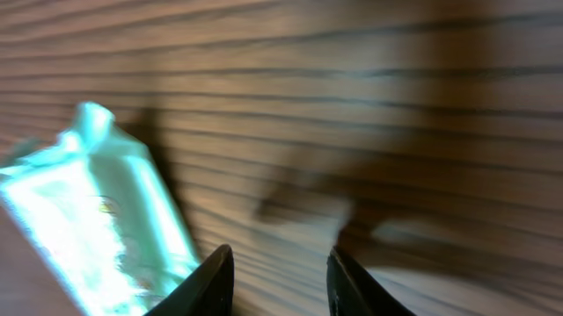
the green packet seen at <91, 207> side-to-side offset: left 0.07 m
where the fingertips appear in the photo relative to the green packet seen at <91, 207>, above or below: below
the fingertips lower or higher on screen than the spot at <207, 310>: higher
